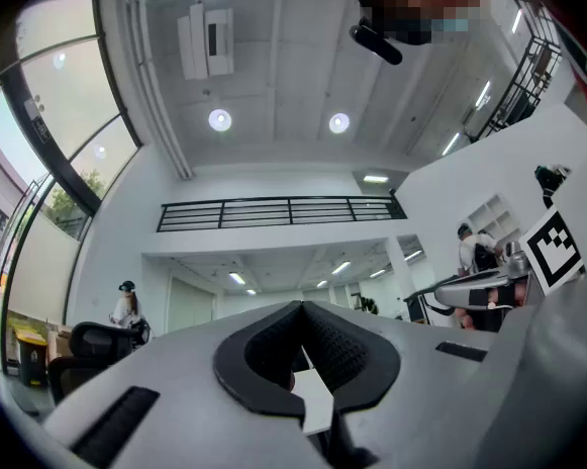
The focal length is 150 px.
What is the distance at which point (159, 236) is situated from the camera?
252.2cm

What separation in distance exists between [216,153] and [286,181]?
231.6 cm

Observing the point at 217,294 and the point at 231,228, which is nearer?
the point at 231,228

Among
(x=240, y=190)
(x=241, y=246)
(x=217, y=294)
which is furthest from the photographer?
(x=217, y=294)

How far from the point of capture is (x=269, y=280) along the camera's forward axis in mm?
5567

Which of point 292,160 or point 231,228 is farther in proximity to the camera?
point 292,160

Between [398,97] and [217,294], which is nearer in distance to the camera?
[398,97]

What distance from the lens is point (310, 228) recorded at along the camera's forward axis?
9.600ft

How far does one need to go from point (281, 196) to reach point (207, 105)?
327.4cm

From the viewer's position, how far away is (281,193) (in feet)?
12.115

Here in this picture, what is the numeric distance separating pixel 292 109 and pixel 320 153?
1.551 meters

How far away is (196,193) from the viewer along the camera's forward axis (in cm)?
348.3

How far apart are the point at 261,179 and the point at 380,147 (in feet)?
15.355

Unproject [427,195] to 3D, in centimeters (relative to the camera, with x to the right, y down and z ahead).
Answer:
(307.1, -85.8, 272.5)

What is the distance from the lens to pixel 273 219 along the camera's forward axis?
3.279 metres

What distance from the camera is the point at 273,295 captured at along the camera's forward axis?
23.400 feet

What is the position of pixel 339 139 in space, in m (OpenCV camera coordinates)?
(1.604, -3.270, 4.595)

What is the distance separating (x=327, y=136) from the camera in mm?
4487

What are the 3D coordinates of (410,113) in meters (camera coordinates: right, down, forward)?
(4.144, -4.237, 3.619)

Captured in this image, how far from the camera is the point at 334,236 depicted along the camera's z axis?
9.561ft

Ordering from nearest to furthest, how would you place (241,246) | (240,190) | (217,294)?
(241,246) < (240,190) < (217,294)

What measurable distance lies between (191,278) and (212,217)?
2.562 m

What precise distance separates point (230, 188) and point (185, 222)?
1394mm
